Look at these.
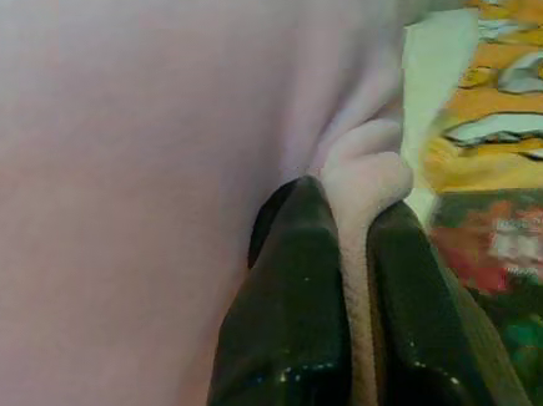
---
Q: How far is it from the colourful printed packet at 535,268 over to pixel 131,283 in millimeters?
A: About 377 mm.
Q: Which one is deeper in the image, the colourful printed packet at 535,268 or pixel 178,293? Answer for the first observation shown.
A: The colourful printed packet at 535,268, I'd say.
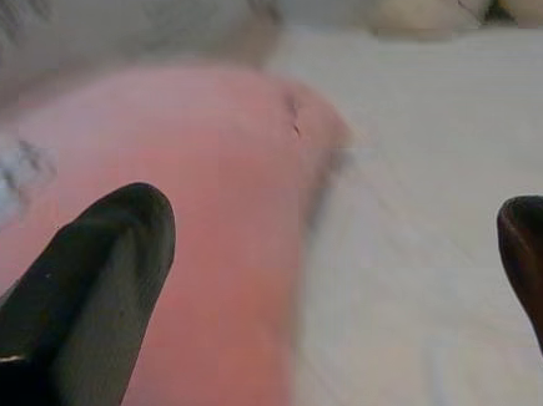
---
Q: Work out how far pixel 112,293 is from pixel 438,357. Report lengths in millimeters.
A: They're about 271 mm apart.
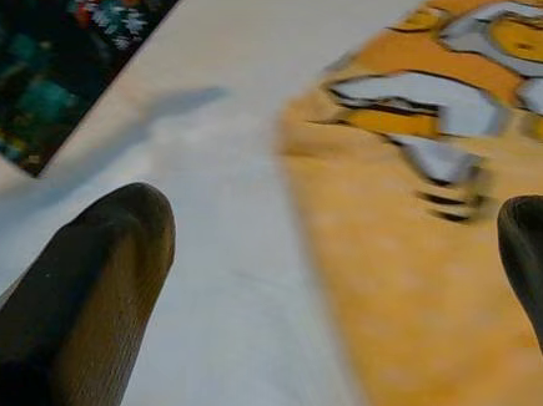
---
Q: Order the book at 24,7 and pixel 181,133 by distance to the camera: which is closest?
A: The book at 24,7 is closer to the camera.
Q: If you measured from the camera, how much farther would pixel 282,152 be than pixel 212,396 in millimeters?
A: 135 mm.
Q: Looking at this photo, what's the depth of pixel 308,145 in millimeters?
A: Maybe 369 mm.
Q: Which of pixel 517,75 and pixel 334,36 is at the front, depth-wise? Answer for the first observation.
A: Pixel 334,36 is closer.
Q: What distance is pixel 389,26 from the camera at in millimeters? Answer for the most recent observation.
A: I'd estimate 574 mm.
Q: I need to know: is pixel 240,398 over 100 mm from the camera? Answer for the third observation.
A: Yes
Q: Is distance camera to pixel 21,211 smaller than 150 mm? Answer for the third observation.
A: No
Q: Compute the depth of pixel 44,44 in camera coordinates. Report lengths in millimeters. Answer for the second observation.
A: 513 mm from the camera.
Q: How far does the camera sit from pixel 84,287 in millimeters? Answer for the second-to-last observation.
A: Estimated at 67 mm.
